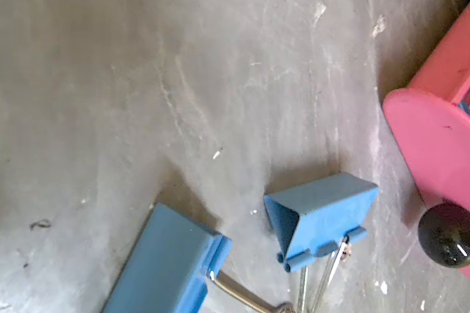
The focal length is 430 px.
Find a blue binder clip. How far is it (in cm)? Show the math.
Pixel: (316, 212)
Endpoints: (314, 180), (336, 249)
Apparent size = √((336 − 314)² + (249 − 180)²) = 72 px
True size ≈ 2.9 cm
Distance from the camera = focal length × true size / apparent size = 430 × 2.9 / 72 = 17.3 cm
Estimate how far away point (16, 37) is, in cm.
11.4
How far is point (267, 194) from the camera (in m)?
0.178
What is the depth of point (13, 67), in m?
0.115
